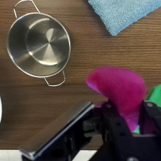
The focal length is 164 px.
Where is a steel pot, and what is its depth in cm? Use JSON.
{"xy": [39, 45], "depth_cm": 30.3}
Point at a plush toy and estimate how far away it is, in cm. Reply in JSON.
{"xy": [119, 87], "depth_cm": 14.3}
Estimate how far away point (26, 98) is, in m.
0.339
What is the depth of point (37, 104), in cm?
34.4
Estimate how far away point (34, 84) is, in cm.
33.1
